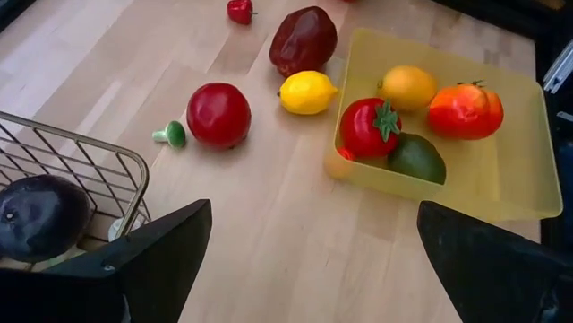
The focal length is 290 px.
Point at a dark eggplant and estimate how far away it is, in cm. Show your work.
Pixel: (40, 215)
Endpoints: (46, 174), (46, 259)
Span in the image = 259 - 174 = 85 px
Physical span ≈ 6.8 cm
Depth = focal length * physical span / span in the image = 290 * 6.8 / 85 = 23.2 cm
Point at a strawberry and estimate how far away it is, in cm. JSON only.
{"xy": [369, 128], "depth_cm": 30.7}
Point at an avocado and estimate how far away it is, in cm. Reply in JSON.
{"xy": [416, 157], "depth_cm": 32.0}
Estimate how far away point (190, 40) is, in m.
0.39
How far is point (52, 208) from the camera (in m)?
0.22
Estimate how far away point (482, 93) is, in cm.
33.1
